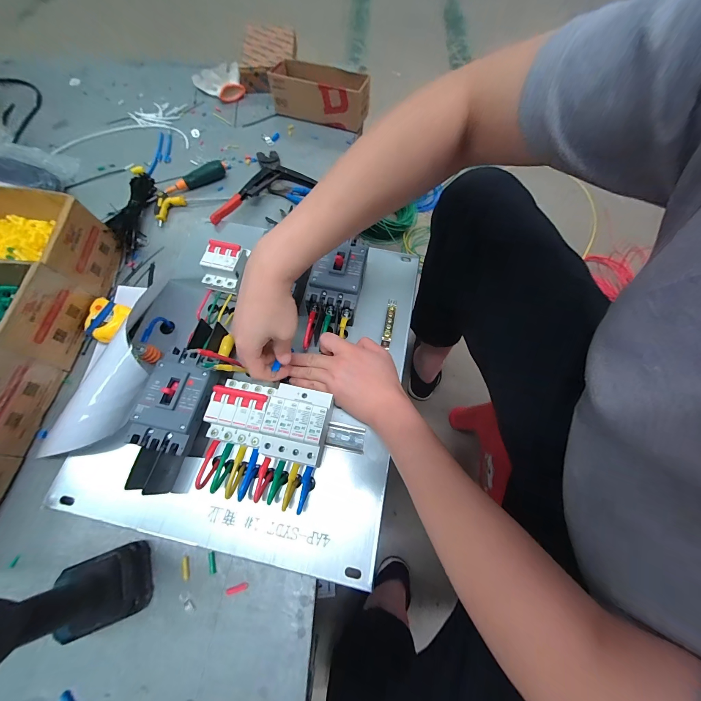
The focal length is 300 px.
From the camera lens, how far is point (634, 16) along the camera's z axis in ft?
0.627

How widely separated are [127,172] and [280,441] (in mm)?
742

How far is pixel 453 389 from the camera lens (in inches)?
36.07

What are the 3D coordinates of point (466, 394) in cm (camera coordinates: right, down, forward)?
(35.4, 13.3, 90.4)

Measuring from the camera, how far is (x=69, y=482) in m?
0.397

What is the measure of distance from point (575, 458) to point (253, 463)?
0.408 meters

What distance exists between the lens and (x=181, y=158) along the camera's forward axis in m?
0.709

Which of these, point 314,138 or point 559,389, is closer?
point 559,389

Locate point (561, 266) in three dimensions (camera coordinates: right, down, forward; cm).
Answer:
(34.1, -13.5, 48.1)

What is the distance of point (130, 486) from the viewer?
349 millimetres

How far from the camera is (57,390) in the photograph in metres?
0.464

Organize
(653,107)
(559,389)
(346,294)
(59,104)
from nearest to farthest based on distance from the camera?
1. (653,107)
2. (346,294)
3. (559,389)
4. (59,104)

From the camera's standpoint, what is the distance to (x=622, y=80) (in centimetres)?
19.7

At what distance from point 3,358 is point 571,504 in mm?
736

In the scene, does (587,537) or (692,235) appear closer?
(692,235)

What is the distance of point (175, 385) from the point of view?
0.381 meters

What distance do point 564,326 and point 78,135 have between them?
1.192m

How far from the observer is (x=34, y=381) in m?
0.431

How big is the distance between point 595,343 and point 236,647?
514mm

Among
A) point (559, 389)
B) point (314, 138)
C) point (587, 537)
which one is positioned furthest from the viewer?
point (314, 138)

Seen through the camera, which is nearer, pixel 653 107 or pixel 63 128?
pixel 653 107

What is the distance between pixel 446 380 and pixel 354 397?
61.9 centimetres

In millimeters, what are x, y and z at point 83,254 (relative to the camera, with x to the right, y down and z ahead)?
(-438, -158, 488)
